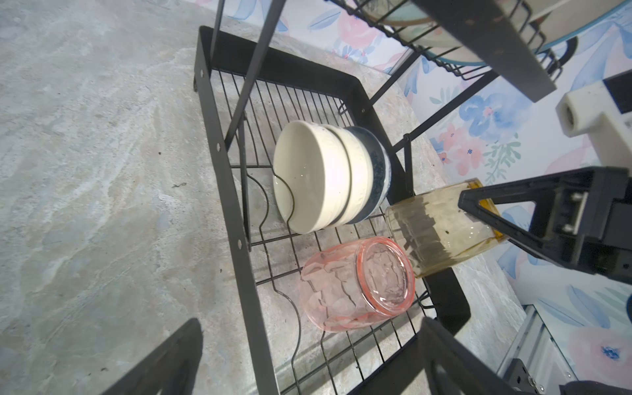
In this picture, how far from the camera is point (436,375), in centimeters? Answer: 8.2 cm, roughly.
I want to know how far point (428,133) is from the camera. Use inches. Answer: Roughly 27.7 in.
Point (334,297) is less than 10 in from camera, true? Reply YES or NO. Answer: YES
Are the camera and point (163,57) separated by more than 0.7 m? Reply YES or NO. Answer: NO
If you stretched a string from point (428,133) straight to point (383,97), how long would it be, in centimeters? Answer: I get 20.7 cm.
